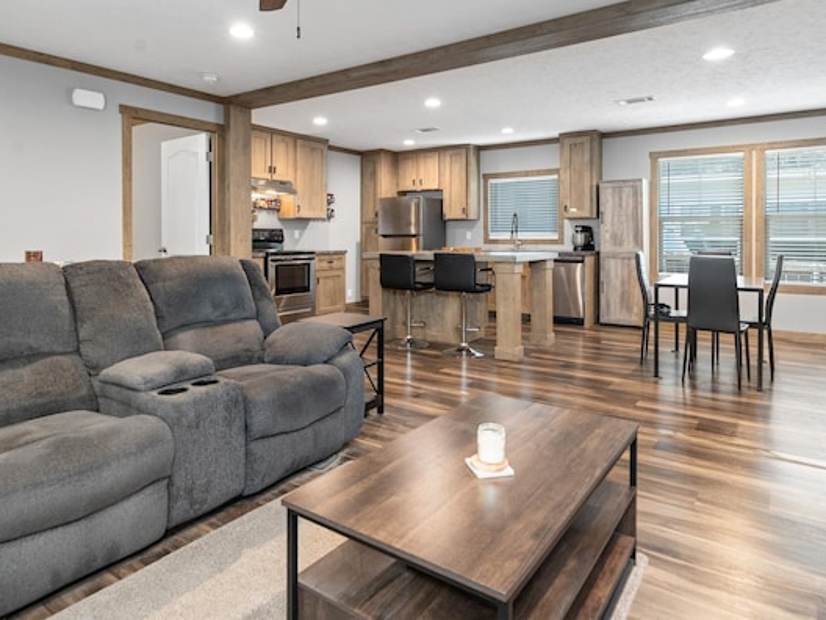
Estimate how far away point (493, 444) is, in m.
1.67
